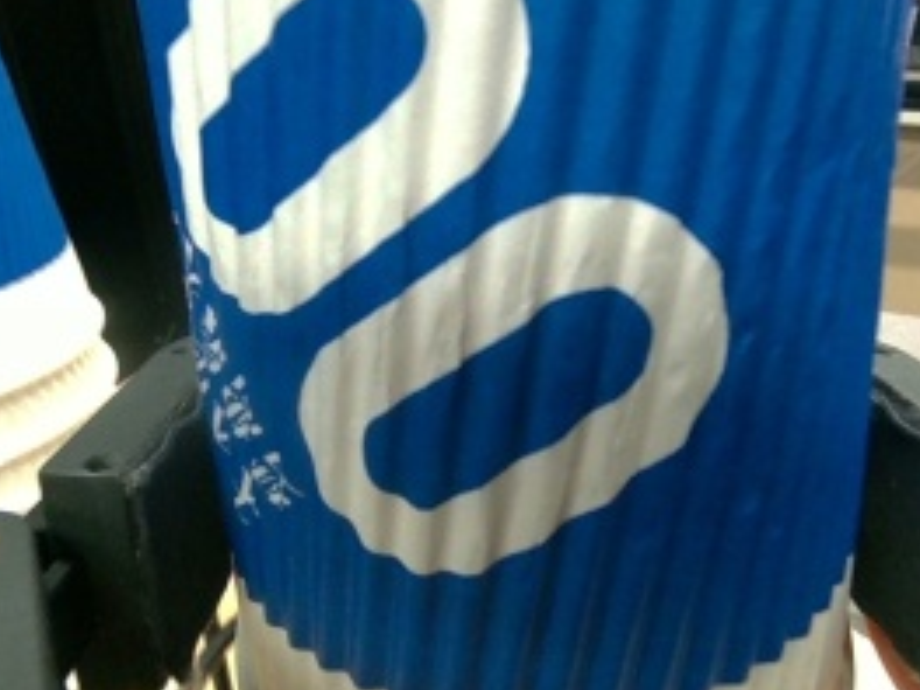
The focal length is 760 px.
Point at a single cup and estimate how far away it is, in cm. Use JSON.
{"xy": [543, 348], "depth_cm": 5.1}
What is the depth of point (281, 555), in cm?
6.5
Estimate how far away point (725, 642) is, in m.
0.062
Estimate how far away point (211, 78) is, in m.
0.051
